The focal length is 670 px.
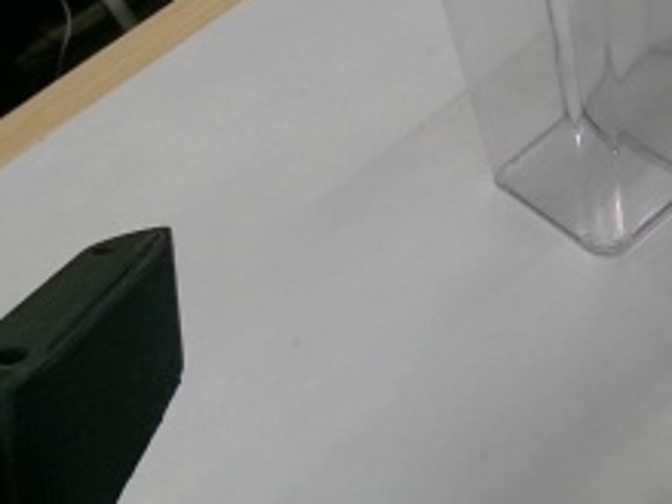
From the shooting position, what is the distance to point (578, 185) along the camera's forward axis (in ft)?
0.64

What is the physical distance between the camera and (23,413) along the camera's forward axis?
0.07m

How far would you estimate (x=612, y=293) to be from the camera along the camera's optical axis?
0.660 ft

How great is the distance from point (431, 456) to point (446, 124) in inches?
5.43

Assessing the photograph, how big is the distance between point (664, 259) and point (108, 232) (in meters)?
0.23

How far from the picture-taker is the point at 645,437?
0.17m

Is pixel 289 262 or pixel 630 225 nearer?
pixel 630 225

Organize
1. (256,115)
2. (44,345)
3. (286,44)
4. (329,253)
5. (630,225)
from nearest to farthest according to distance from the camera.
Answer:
(44,345) < (630,225) < (329,253) < (256,115) < (286,44)

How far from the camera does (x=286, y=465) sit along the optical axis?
20.9cm

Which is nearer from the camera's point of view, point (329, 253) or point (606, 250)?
point (606, 250)

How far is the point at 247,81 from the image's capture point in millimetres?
341

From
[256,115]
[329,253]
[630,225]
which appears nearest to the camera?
[630,225]

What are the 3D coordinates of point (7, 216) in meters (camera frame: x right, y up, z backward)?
(-0.163, 0.018, -0.347)

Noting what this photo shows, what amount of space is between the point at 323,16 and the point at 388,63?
0.201ft

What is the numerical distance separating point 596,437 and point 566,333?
3.4cm

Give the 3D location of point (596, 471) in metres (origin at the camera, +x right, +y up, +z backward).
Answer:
(0.070, -0.059, -0.173)

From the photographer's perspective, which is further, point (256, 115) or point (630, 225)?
point (256, 115)

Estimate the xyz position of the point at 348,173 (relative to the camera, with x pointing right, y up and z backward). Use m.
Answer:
(0.006, 0.032, -0.276)

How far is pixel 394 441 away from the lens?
0.658 ft

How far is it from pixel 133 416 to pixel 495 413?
0.427 ft

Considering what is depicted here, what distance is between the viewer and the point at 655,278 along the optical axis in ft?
0.65

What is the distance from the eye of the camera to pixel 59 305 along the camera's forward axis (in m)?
0.08
